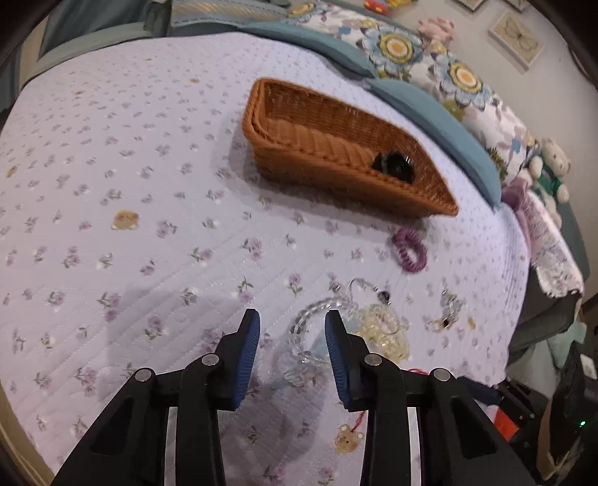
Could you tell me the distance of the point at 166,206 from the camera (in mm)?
161

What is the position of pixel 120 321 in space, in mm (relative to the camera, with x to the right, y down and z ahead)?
(-105, 40, 107)

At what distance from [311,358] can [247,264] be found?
0.080 metres

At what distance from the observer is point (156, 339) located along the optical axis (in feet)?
0.370

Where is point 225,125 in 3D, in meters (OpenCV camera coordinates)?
(-0.087, -0.166, 0.253)

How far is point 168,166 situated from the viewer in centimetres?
18.1

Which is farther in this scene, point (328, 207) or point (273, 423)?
point (328, 207)

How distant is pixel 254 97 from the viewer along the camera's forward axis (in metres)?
0.204

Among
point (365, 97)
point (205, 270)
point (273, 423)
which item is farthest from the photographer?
point (365, 97)

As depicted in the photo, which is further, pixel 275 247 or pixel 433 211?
pixel 433 211

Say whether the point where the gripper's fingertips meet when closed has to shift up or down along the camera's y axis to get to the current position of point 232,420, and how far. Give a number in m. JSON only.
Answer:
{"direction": "down", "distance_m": 0.061}

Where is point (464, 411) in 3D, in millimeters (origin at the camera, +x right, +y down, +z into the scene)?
(55, 50, 46)

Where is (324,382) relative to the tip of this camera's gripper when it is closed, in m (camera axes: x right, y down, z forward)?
(0.021, 0.052, 0.010)

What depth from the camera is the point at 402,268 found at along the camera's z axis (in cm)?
23.6

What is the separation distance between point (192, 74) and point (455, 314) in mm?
584

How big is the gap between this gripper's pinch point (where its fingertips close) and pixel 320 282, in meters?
0.059

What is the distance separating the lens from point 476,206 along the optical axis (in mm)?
505

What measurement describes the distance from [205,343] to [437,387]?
12.3cm

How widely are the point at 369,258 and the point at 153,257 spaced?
0.193m

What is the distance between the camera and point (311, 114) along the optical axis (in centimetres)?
29.4

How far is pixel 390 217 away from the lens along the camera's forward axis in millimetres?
277

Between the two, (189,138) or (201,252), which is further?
(189,138)

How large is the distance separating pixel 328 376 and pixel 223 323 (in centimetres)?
8.0

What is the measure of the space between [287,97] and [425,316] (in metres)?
0.330

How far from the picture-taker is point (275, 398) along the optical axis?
12.3 centimetres

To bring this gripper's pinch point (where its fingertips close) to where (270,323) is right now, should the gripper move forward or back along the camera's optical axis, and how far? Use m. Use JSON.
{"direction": "forward", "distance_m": 0.019}

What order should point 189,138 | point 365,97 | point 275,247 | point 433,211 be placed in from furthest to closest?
1. point 365,97
2. point 433,211
3. point 189,138
4. point 275,247
